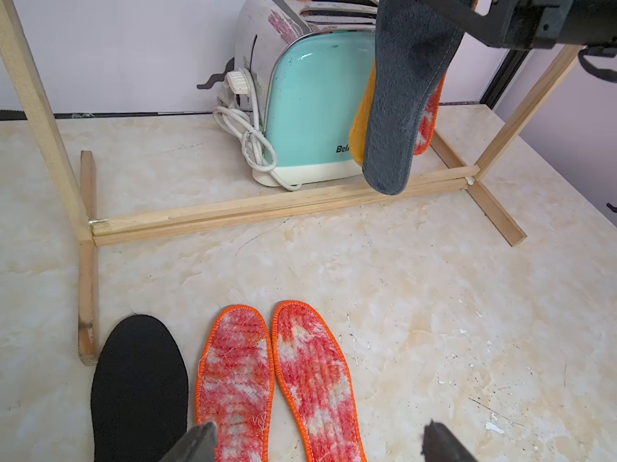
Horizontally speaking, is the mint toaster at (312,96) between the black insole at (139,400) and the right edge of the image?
yes
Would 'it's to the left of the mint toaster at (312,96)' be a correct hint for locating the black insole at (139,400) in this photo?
yes
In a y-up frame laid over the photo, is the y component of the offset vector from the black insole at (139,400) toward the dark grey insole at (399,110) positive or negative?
positive
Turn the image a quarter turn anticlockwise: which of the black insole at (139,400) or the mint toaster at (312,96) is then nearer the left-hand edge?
the mint toaster
